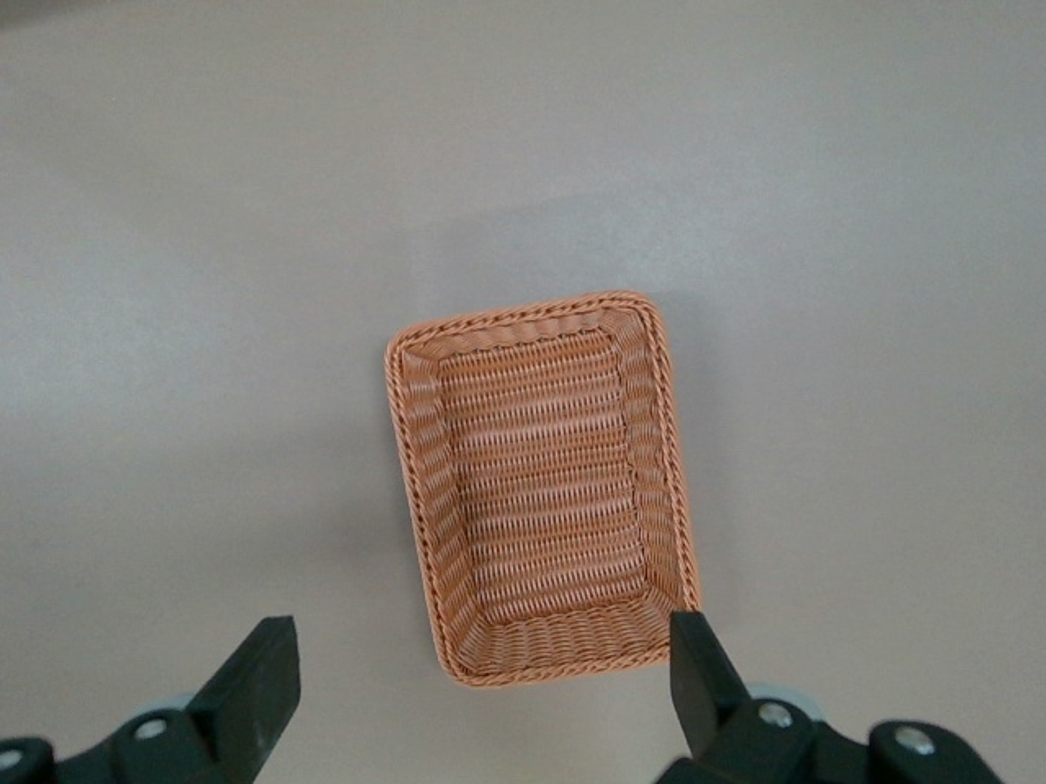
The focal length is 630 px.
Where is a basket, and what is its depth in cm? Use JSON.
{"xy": [535, 415], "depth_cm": 60.6}
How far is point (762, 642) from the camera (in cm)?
62.9
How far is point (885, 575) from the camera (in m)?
0.617
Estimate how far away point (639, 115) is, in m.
0.573
